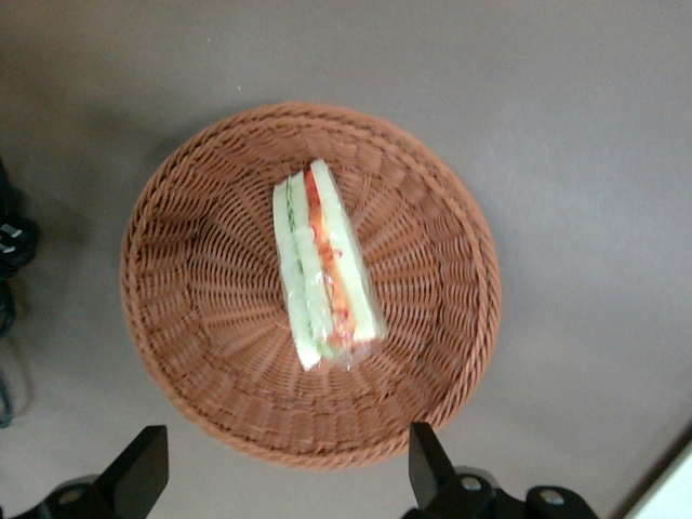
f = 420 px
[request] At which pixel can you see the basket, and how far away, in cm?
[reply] (x=174, y=216), 32.9 centimetres
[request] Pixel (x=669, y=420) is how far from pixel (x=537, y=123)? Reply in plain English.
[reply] Pixel (x=669, y=420) lies at a distance from pixel (x=537, y=123) of about 29.0 centimetres.
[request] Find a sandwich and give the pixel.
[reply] (x=325, y=263)
